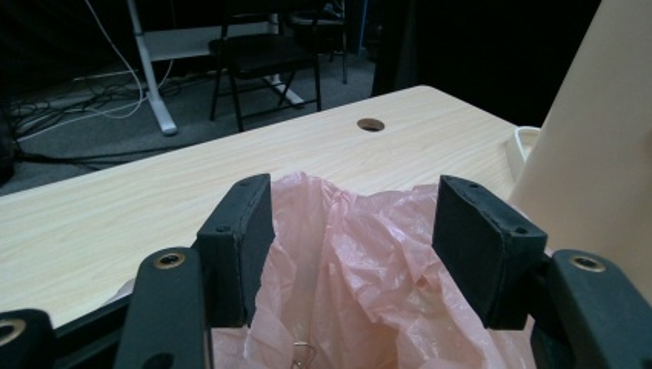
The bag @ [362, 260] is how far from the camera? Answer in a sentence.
Its depth is about 21.9 centimetres.
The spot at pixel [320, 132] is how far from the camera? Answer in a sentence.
Its depth is about 56.1 centimetres.
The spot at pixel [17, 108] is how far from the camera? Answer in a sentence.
Its depth is about 173.3 centimetres.
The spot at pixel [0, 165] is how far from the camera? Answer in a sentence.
Its depth is about 130.0 centimetres.
